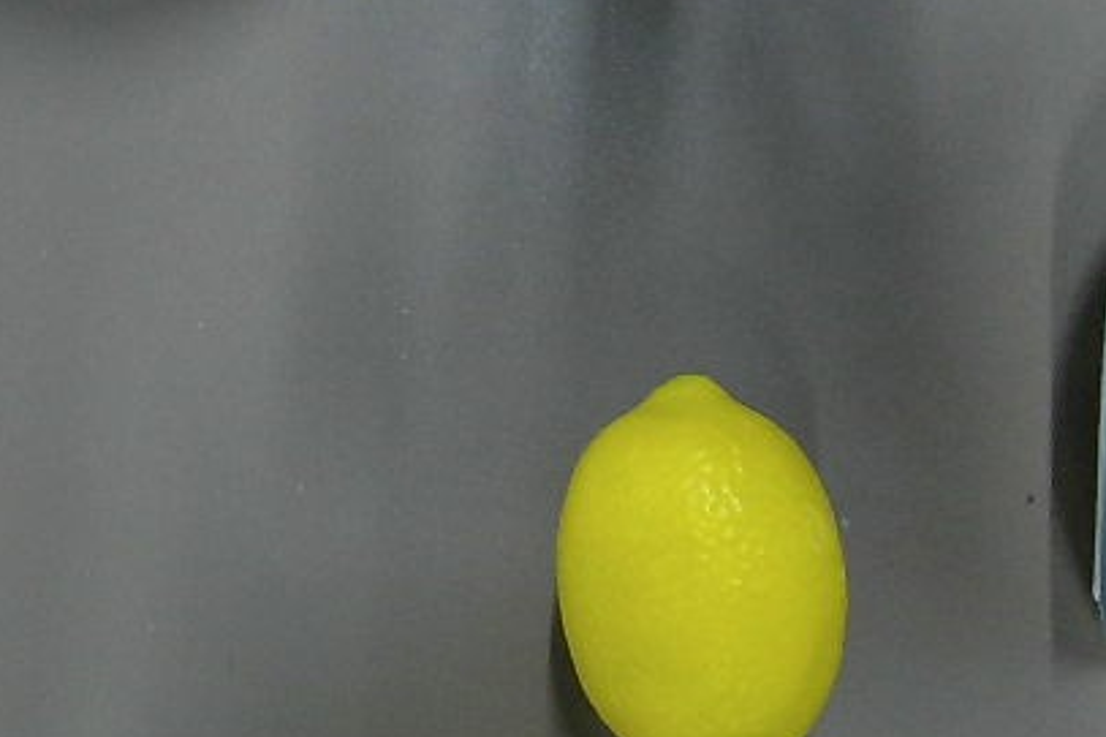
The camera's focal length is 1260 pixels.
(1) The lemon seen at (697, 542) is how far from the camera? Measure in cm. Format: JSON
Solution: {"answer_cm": 26.2}
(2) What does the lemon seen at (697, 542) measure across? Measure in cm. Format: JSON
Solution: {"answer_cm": 7.0}
